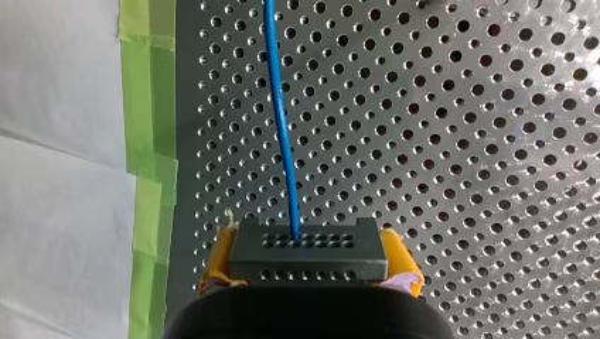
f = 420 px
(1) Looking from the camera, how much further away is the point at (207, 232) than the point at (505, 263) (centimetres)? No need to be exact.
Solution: approx. 6 centimeters
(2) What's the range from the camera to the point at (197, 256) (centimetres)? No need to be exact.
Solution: approx. 41 centimeters
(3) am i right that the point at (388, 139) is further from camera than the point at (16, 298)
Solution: nope
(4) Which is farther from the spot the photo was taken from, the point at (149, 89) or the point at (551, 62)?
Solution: the point at (149, 89)
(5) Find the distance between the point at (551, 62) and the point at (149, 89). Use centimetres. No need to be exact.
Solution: approx. 31 centimeters
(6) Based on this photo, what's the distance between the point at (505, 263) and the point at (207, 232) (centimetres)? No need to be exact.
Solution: approx. 26 centimeters
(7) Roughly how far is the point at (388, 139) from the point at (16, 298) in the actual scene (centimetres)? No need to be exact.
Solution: approx. 50 centimeters
